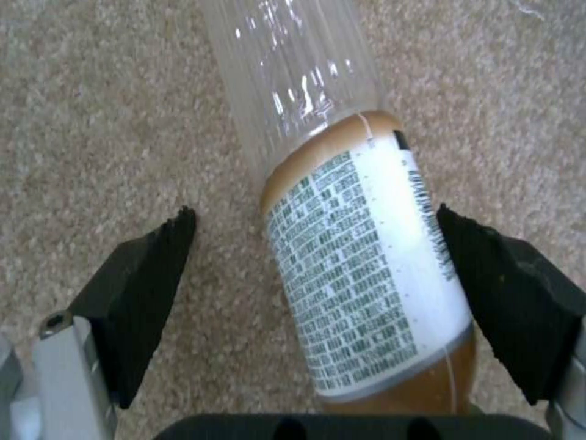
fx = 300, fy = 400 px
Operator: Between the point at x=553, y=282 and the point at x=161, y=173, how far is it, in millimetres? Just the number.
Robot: 131
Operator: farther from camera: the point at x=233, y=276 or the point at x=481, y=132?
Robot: point at x=481, y=132
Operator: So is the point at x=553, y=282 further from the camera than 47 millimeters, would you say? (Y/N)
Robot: Y
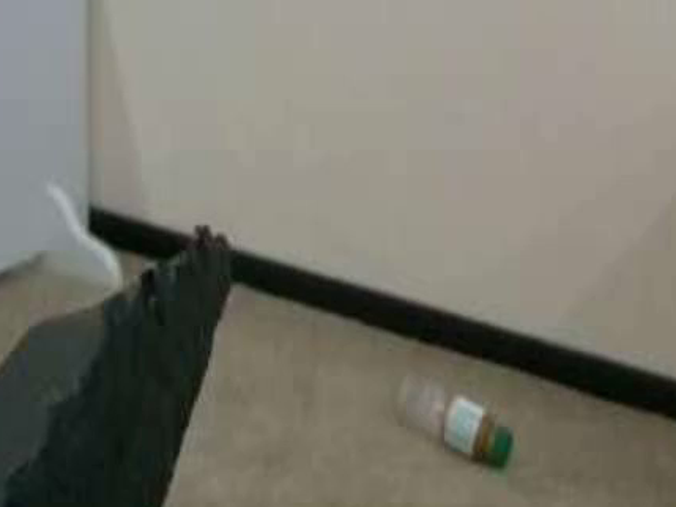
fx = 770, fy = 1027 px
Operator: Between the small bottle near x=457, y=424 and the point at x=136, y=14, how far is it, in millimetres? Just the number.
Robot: 745
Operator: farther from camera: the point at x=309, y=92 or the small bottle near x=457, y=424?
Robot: point at x=309, y=92
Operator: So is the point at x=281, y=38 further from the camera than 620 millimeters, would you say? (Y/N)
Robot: Y
